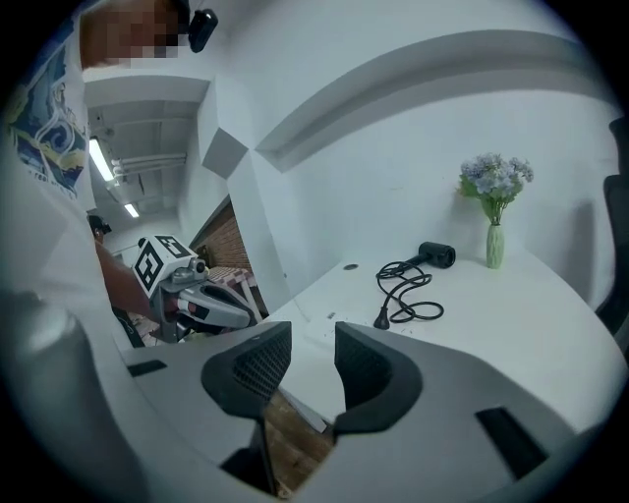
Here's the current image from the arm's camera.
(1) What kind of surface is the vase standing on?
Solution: It is standing on a white tabletop beside a white wall.
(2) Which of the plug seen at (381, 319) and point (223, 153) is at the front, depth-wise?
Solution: the plug seen at (381, 319)
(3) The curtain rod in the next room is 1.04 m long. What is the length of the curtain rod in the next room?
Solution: 1.04 m
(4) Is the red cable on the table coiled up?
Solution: The cable is black, not red.
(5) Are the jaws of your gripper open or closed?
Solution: The jaws of my gripper are open, with a gap between them.
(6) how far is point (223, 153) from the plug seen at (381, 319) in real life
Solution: 1.127m
